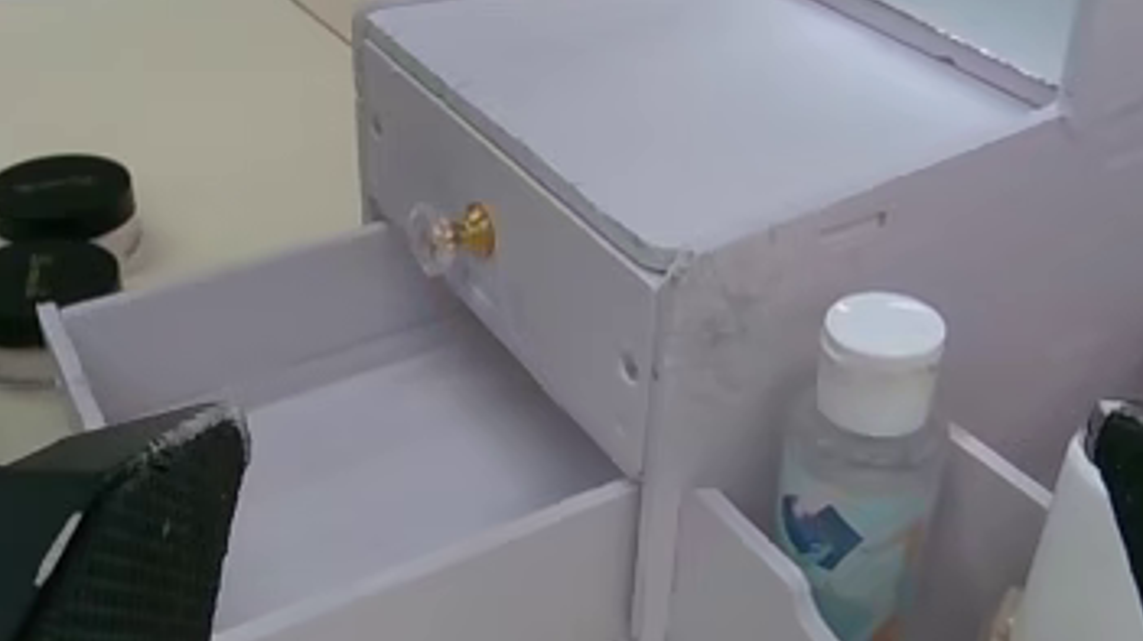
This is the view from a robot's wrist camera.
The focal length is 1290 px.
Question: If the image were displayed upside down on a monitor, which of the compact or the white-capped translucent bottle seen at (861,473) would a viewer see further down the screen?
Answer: The compact.

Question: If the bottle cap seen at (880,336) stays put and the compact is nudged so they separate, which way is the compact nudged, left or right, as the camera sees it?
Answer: Left.

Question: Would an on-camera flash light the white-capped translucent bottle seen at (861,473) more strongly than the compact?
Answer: Yes.

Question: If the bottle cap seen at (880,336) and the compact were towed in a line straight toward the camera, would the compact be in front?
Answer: No.

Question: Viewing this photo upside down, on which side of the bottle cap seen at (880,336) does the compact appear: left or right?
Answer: Right.

